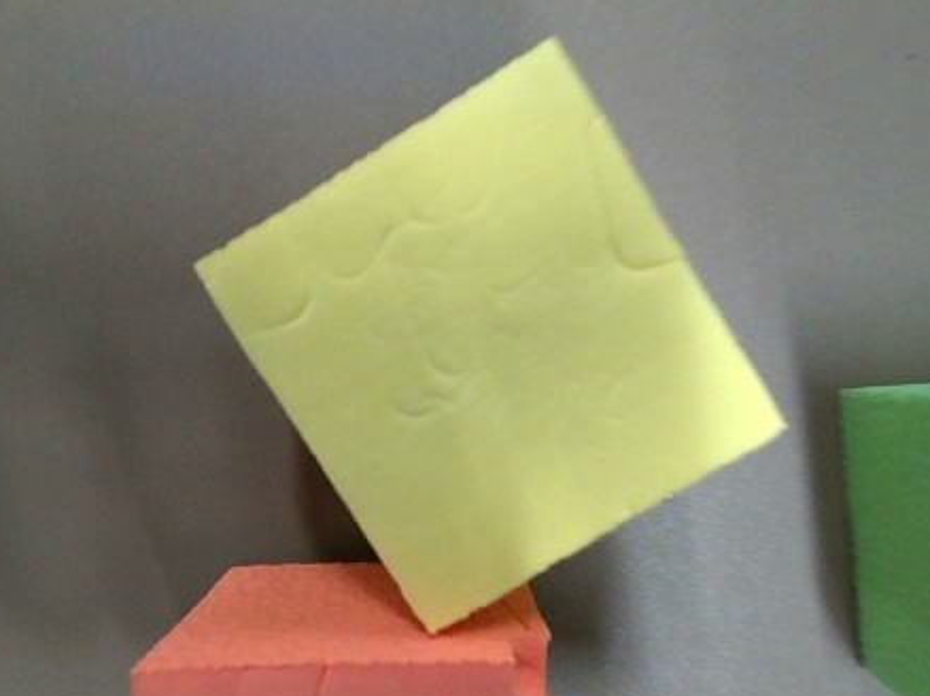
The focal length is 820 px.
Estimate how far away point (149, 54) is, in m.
0.170
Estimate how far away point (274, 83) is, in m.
0.168
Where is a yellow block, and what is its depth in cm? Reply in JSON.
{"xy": [483, 325], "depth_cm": 10.9}
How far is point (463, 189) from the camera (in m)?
0.108
